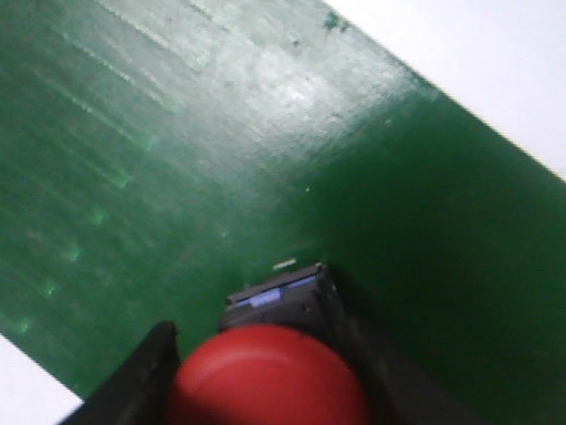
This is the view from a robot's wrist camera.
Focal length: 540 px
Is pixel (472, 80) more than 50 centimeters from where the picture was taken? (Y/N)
N
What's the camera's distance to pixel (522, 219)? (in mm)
about 162 millimeters
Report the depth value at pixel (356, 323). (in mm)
about 113 millimeters
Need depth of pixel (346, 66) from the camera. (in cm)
about 16.2 centimeters
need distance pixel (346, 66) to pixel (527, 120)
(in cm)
about 10.4 centimeters
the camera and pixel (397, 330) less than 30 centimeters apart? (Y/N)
Y
